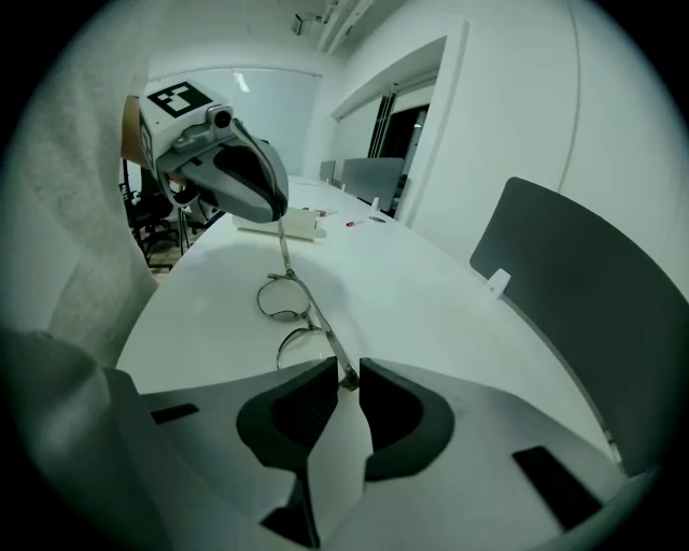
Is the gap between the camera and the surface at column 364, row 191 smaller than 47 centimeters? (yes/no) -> no
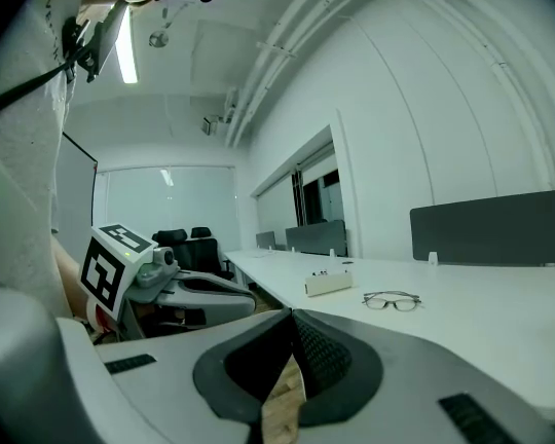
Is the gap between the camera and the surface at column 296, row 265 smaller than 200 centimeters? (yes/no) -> yes
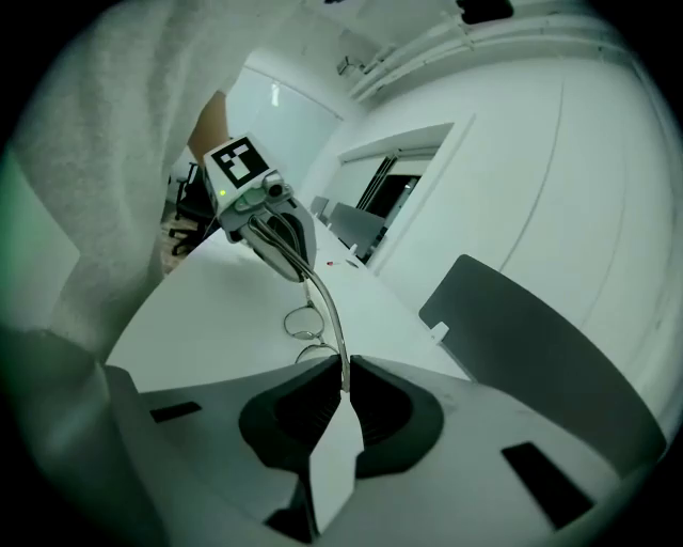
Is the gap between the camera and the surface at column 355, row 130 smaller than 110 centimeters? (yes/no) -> no
